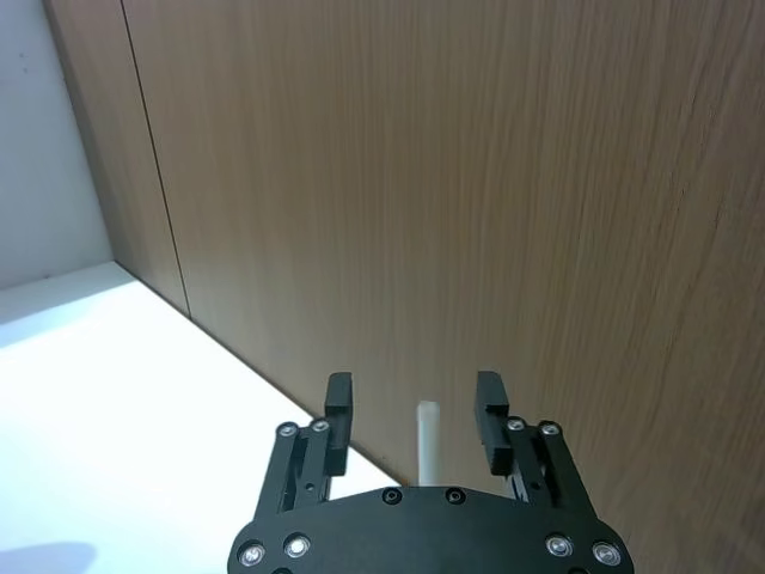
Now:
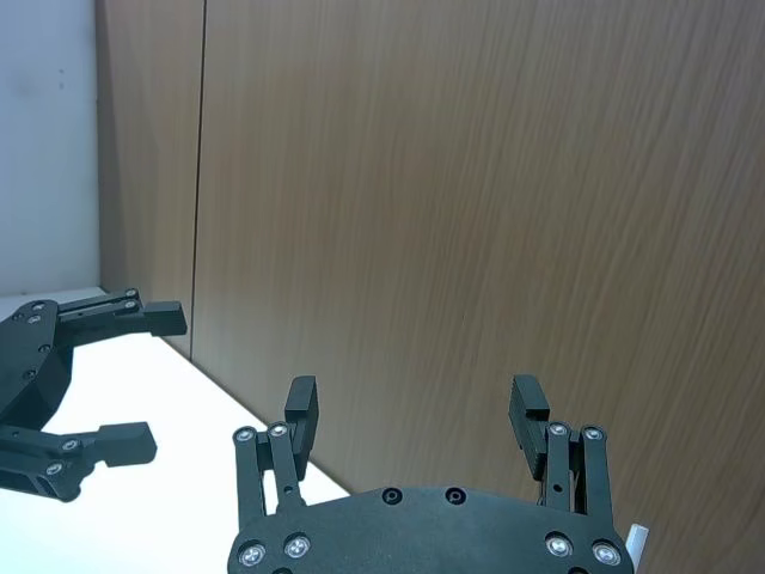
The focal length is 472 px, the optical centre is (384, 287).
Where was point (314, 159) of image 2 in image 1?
[229, 101]
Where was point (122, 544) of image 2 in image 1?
[114, 491]
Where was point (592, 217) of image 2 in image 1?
[464, 112]
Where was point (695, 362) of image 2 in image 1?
[584, 261]
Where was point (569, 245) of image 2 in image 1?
[450, 149]
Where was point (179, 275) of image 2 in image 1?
[164, 240]
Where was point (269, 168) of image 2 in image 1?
[199, 119]
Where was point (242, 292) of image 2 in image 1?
[210, 248]
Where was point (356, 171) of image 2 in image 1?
[263, 106]
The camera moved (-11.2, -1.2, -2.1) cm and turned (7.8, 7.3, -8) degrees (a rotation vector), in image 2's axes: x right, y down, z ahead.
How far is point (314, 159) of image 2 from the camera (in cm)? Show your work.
Match in image 1: (229, 101)
Lens distortion: small
Without the rotation = (229, 101) rotated by (-7.8, -7.3, 8) degrees = (192, 141)
Parallax in x = 192 − 314 = -122 px
Pixels from centre = 192 − 384 = -192 px
Depth = (focal length × move right − pixels from centre × move ahead) / parallax = (472 × (-11.2) − (-192) × (-2.1)) / (-122) = (-5286.4 − 403.2) / (-122) = -5689.6 / (-122) = 46.6 cm
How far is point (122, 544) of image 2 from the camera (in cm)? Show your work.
Match in image 1: (114, 491)
Lens distortion: small
Without the rotation = (114, 491) rotated by (-7.8, -7.3, 8) degrees = (-33, 545)
Parallax in x = -33 − 122 = -155 px
Pixels from centre = -33 − 384 = -417 px
Depth = (focal length × move right − pixels from centre × move ahead) / parallax = (472 × (-11.2) − (-417) × (-2.1)) / (-155) = (-5286.4 − 875.7) / (-155) = -6162.1 / (-155) = 39.8 cm
